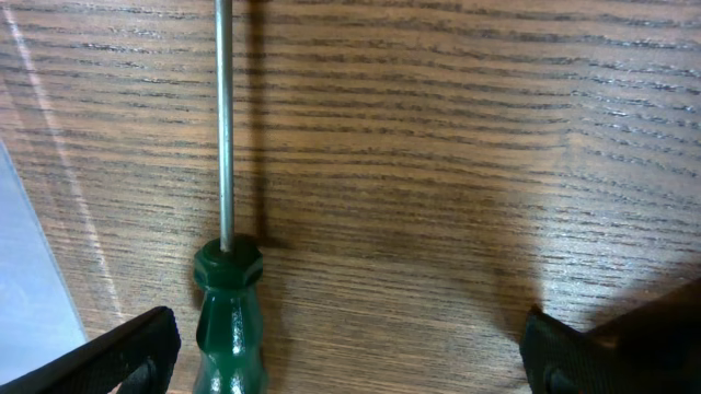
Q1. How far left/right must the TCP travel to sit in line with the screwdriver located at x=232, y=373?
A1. That's 2.9 cm to the left.

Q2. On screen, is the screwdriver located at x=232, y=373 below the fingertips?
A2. Yes.

